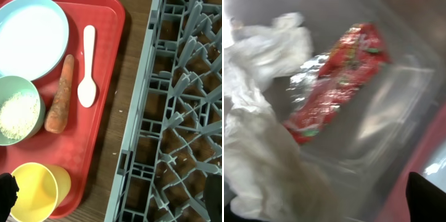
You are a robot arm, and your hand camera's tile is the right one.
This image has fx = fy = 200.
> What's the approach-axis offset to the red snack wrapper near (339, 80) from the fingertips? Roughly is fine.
5 in.
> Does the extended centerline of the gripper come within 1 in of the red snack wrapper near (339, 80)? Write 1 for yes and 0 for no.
1
